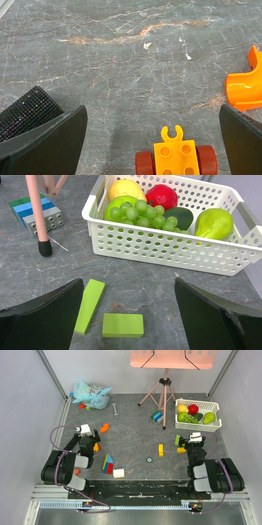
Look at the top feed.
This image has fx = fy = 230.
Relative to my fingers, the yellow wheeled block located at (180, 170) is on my right.
